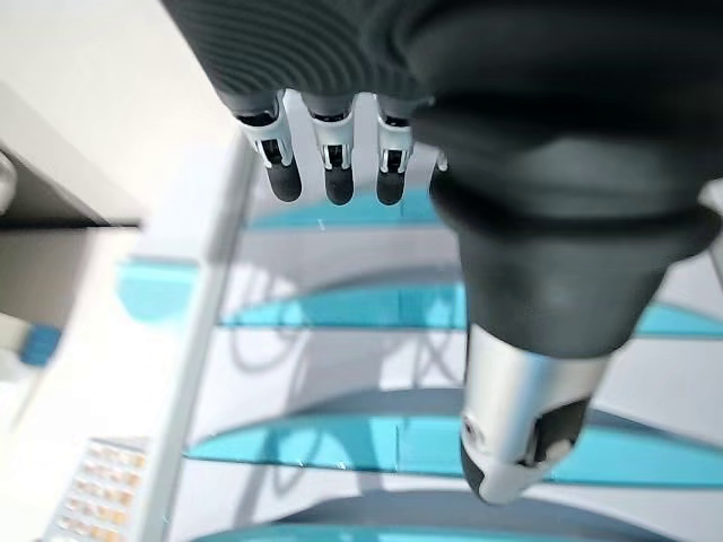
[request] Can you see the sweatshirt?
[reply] no
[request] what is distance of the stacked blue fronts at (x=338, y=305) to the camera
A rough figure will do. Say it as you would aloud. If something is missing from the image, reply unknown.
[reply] twenty-nine centimetres
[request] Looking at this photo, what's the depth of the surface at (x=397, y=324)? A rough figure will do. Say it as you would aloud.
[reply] twenty-seven centimetres
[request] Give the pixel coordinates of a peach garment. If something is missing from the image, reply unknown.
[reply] unknown
